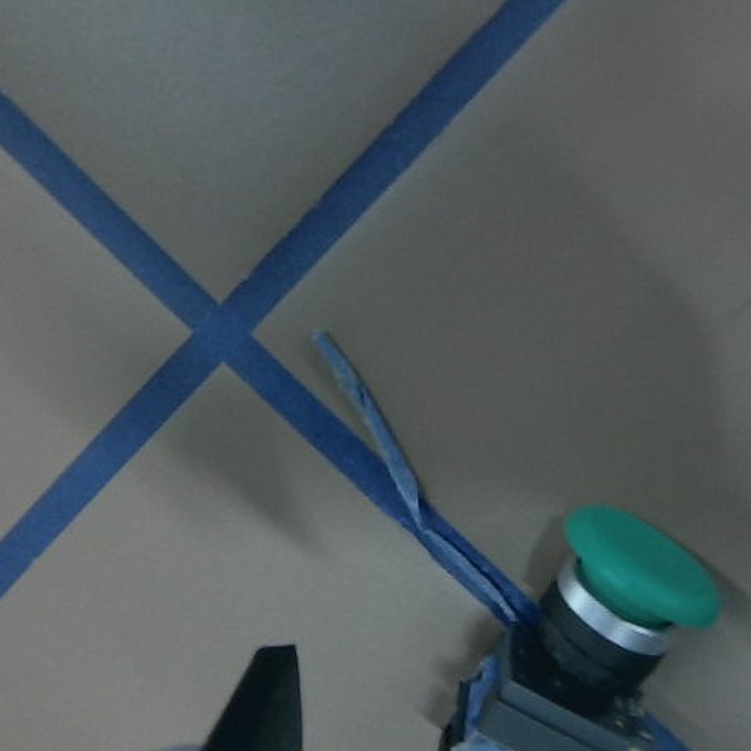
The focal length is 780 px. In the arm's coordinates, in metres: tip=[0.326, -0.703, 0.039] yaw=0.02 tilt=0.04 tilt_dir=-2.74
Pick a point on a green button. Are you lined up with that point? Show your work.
Green button: pixel (637, 569)
Going straight down, the gripper lands at: (526, 580)
Gap right in the image ≈ 0.024 m
Gap up in the image ≈ 0.014 m
Image right, in the arm's axes = (cos(yaw), sin(yaw)) = (cos(0.02), sin(0.02)) = (1.000, 0.020)
Image up, in the arm's axes = (-sin(yaw), cos(yaw)) = (-0.020, 1.000)
Move = gap right · image right + gap up · image up = 0.024 · (1.000, 0.020) + 0.014 · (-0.020, 1.000) = (0.024, 0.014) m
New position = tip + move = (0.326, -0.703) + (0.024, 0.014) = (0.350, -0.689) m
Distance to move = √(0.024² + 0.014²) = 0.028 m
Lined up (within 0.02 m)? 0.028 ≥ 0.02, so no
